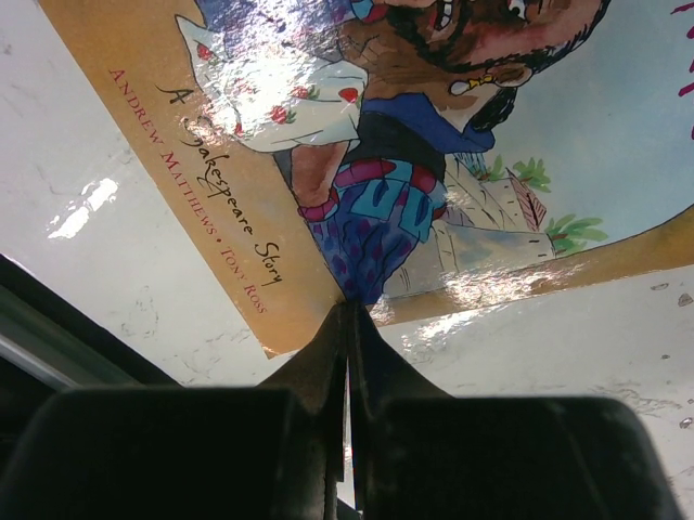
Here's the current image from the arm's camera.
The point at <493, 342>: less than 0.07 m from camera? Return a boolean. -> False
Tell me if the point at <208, 262> is farther away than the cover at <434, 163>. Return a boolean. -> True
Check: the point at <403, 452> nearer than 0.01 m to camera? Return a boolean. -> False
Range to the point at <538, 72> in m? A rough figure will do. Number only. -> 0.10
How far does the point at <168, 310> lie from the point of view of this shot in m? A rough figure will do. Number only. -> 0.16
Estimate the camera's range to the point at <206, 159>. I need it in m. A rough figure will do. Number only. -> 0.12
Depth estimate for the point at <465, 241>, please. I need it in m. A rough figure will do. Number only. -> 0.13
